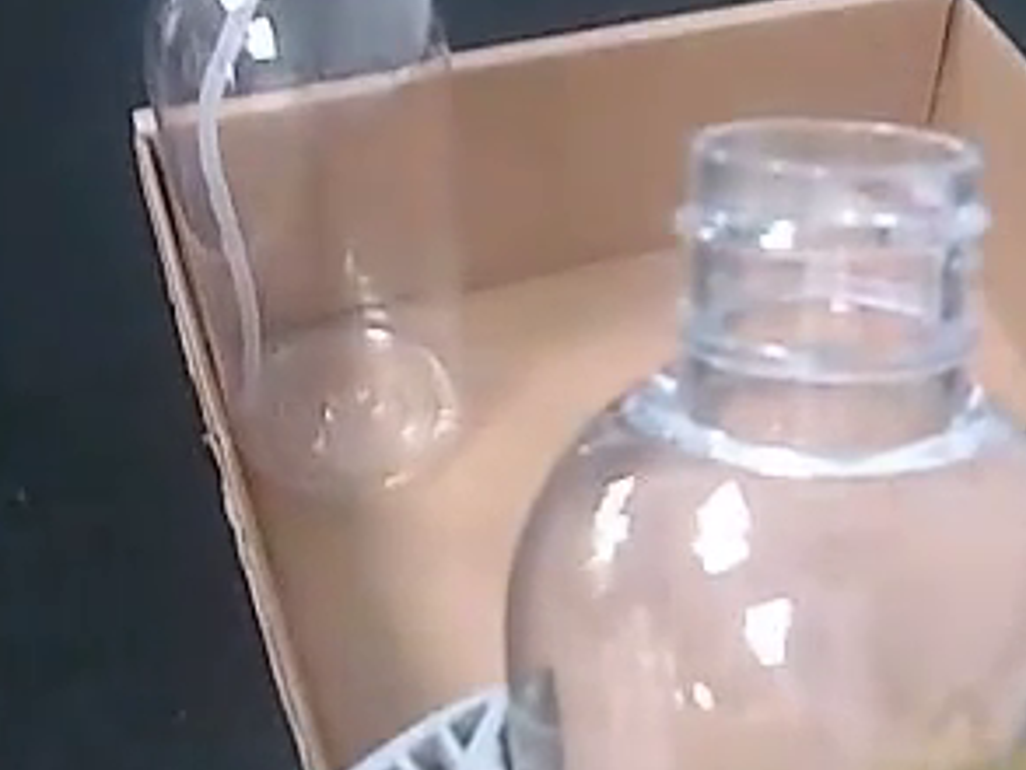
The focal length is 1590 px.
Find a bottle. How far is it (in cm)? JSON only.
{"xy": [316, 239], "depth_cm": 22.8}
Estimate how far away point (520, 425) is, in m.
0.30
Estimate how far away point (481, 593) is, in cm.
27.5
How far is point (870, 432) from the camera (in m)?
0.10
